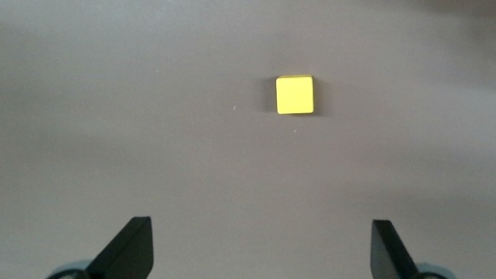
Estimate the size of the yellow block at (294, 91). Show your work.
Actual size ≈ 5.1 cm
Edge pixels: (294, 76), (294, 113)
Apparent size = 113 − 76 = 37 px
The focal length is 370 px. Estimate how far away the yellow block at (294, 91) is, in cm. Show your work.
Depth = focal length × actual size / apparent size = 370 × 5.1 / 37 = 51.0 cm
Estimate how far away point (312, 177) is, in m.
0.578
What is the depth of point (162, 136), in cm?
58.3
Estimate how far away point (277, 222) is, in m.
0.589
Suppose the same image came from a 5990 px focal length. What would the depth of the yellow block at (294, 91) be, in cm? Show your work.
Depth = focal length × actual size / apparent size = 5990 × 5.1 / 37 = 825.6 cm
